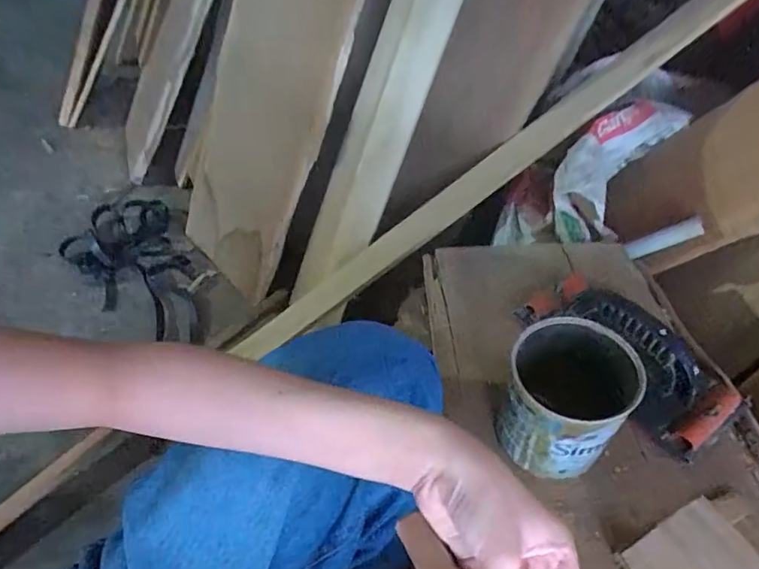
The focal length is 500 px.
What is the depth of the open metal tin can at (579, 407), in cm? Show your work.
Edges: (570, 316), (570, 478)
Physical size ≈ 14.4 cm
Size in the image = 478 - 316 = 162 px
Distance = focal length · physical size / size in the image = 500 · 14.4 / 162 = 44.4 cm
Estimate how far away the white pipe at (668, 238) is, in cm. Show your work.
Edges: (626, 253), (702, 223)
Physical size ≈ 11.5 cm
Size in the image = √((702 - 626)² + (253 - 223)²) = 82 px
Distance = focal length · physical size / size in the image = 500 · 11.5 / 82 = 70.1 cm
